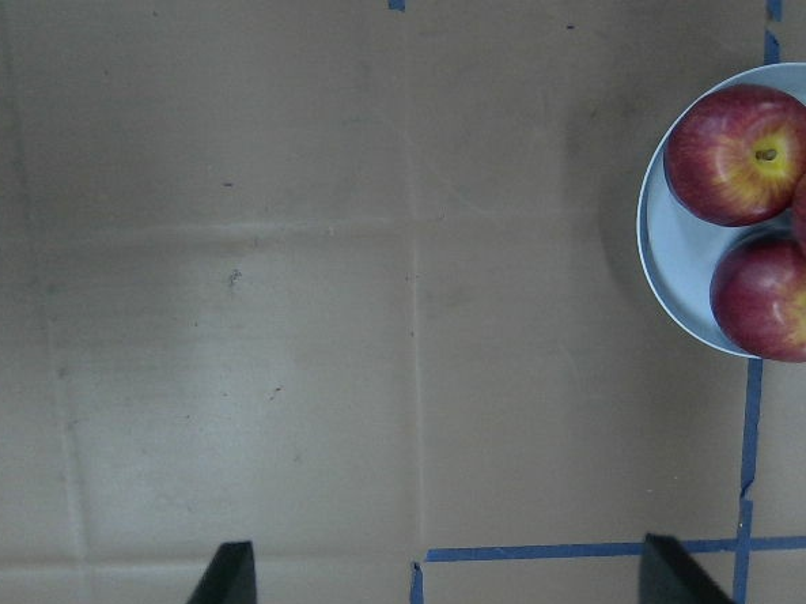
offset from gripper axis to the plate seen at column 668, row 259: Right 0.16 meters, up 0.08 meters
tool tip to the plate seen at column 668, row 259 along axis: 0.26 meters
